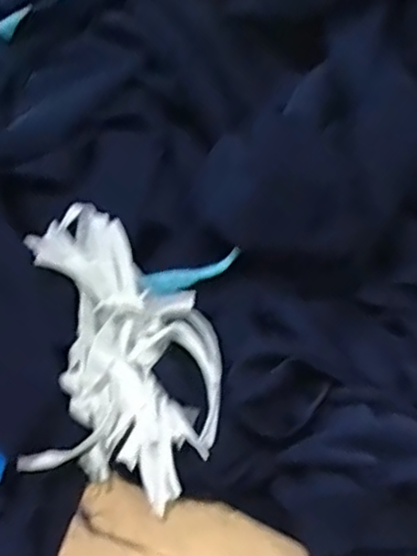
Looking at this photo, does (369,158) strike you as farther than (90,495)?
Yes

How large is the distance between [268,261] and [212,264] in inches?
1.99

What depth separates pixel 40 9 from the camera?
75.6 centimetres

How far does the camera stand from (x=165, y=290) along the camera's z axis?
2.107ft

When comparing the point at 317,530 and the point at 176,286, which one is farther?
the point at 176,286

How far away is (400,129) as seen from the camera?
0.67 metres

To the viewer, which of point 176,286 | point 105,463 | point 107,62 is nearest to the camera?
point 105,463

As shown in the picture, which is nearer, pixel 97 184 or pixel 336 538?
pixel 336 538

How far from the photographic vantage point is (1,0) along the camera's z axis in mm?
770

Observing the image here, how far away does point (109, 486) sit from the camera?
58.9cm

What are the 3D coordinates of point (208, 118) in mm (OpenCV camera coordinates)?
(-2, -150, 704)

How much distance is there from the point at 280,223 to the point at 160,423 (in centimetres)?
20.4

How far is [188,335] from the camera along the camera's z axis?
0.63m

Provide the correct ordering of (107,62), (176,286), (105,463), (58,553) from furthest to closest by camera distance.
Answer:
(107,62) → (176,286) → (105,463) → (58,553)

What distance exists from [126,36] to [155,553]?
1.615 feet

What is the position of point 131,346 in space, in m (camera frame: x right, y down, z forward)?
(-0.071, 0.063, 0.638)

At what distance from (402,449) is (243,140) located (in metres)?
0.29

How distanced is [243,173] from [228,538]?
314mm

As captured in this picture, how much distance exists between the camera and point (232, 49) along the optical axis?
706 mm

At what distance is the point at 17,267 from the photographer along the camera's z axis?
24.25 inches

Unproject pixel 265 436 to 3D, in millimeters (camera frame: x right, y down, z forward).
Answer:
(46, 129, 563)

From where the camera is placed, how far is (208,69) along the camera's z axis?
2.319ft

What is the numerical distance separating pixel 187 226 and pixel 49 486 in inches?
10.72
